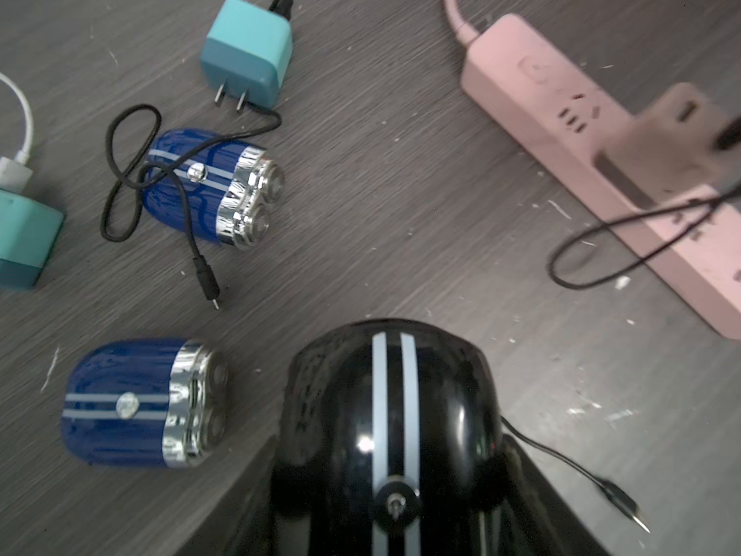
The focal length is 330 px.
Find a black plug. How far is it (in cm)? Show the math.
Location: (204, 272)
Edge pixels: (196, 256), (219, 307)
Size in pixels = √((219 - 196)² + (307 - 256)²) = 56 px
Physical size ≈ 3.0 cm
Distance from the camera = focal length · physical size / size in pixels = 330 · 3.0 / 56 = 17.7 cm
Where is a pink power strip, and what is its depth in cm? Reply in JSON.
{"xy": [726, 268], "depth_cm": 17.9}
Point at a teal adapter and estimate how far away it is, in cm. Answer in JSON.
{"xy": [250, 46], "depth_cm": 18.9}
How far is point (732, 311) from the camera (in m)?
0.181
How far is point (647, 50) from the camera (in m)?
0.238
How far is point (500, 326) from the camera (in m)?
0.195
